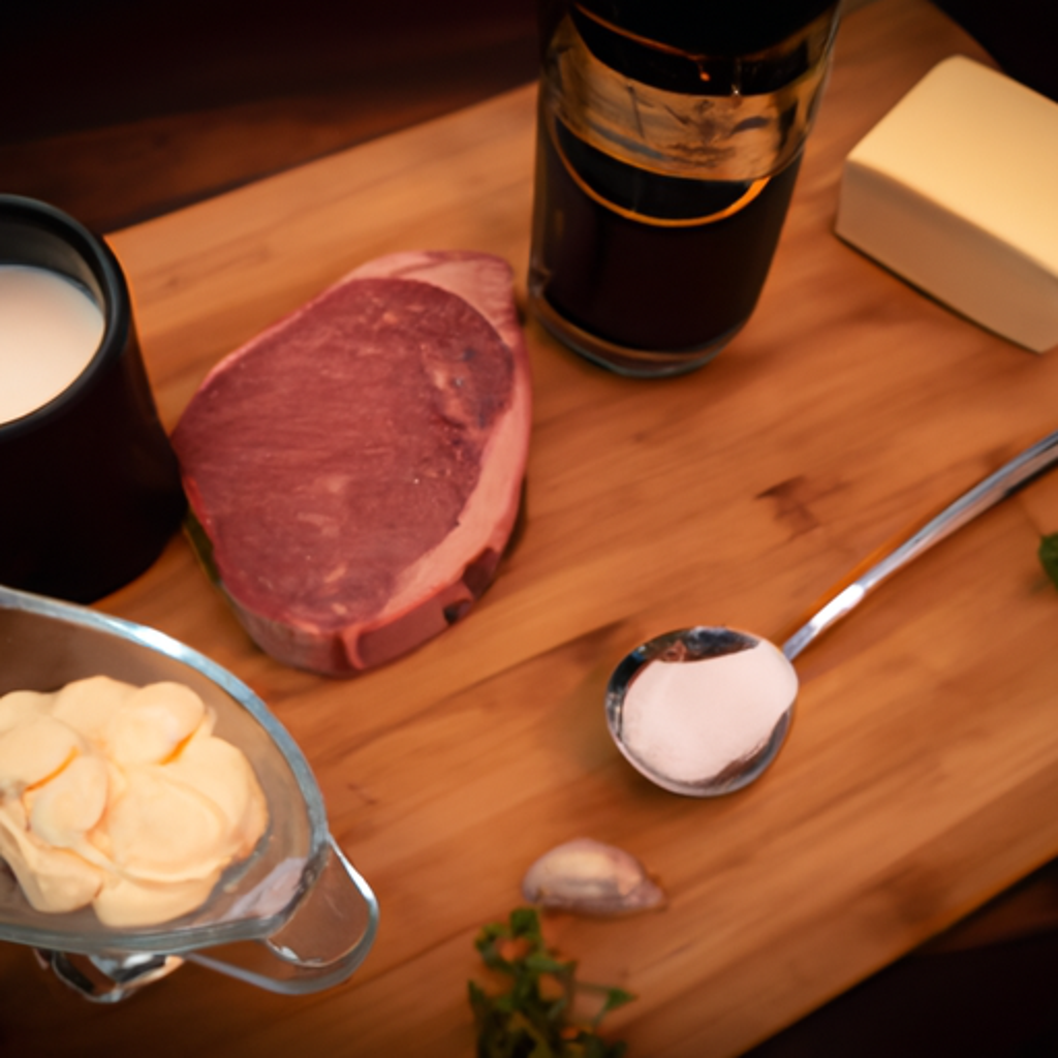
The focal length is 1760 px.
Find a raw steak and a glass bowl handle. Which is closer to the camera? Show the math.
Raw steak: pixel (364, 459), depth ~ 42.1 cm
Glass bowl handle: pixel (308, 937), depth ~ 38.1 cm
Compare the depths: 38.1 < 42.1
Closer to the camera: glass bowl handle
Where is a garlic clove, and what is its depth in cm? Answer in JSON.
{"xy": [592, 881], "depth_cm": 39.0}
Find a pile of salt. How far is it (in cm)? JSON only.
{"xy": [707, 711], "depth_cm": 40.7}
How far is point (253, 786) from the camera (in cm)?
36.3
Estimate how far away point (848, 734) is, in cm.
41.4
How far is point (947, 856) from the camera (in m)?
0.401
